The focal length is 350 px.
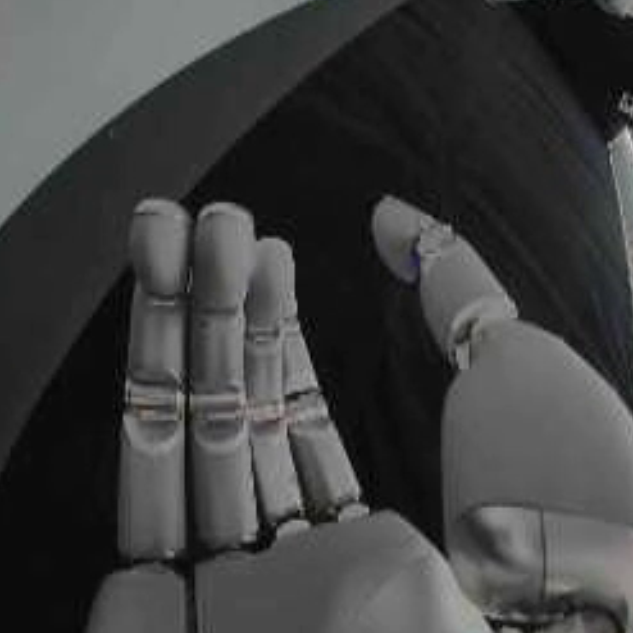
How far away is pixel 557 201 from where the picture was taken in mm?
1269

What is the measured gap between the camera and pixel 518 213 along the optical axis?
3.672ft

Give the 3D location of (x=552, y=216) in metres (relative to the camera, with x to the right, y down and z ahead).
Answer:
(0.978, -0.343, 1.200)

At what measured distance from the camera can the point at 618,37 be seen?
5.437 ft

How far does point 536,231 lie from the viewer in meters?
1.12

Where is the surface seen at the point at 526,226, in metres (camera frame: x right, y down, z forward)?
(0.776, -0.273, 1.110)

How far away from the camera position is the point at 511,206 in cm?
112.2

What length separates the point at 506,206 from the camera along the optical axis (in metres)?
1.11

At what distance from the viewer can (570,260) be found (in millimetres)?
1143

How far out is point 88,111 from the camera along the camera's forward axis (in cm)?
12.6

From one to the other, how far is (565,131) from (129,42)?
2.29 meters

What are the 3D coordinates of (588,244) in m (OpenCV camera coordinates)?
(1.228, -0.269, 1.242)

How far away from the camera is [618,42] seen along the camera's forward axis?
167.5 centimetres
